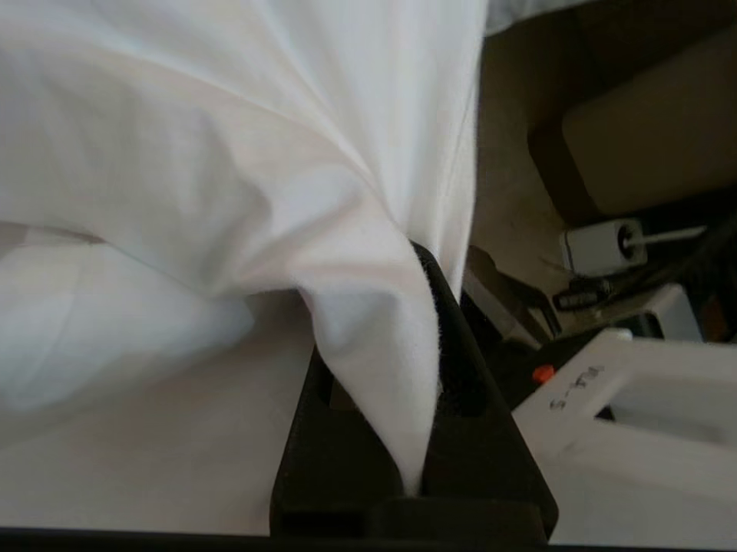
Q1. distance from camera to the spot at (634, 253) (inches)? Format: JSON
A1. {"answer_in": 44.0}

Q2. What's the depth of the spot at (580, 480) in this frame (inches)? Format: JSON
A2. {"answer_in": 12.5}

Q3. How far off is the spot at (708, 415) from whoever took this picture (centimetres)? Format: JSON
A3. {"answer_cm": 35.2}

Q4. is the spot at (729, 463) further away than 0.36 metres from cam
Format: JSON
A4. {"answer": false}

